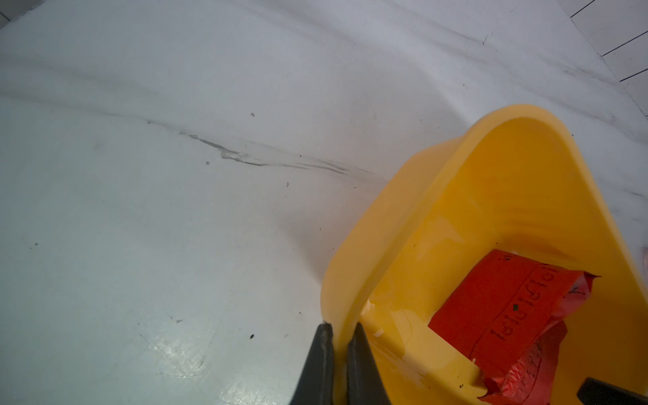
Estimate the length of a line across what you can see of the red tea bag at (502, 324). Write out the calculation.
True size ≈ 8.4 cm
Edge pixels: (483, 376), (528, 259)
Size in the image = √((528 − 483)² + (376 − 259)²) = 125 px
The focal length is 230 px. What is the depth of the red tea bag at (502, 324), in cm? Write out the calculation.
Distance = focal length × true size / size in the image = 230 × 8.4 / 125 = 15.5 cm
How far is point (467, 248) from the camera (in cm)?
18.9
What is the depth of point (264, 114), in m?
0.17
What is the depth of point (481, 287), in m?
0.17
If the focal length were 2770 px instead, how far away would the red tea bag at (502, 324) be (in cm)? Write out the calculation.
Distance = focal length × true size / size in the image = 2770 × 8.4 / 125 = 186.1 cm
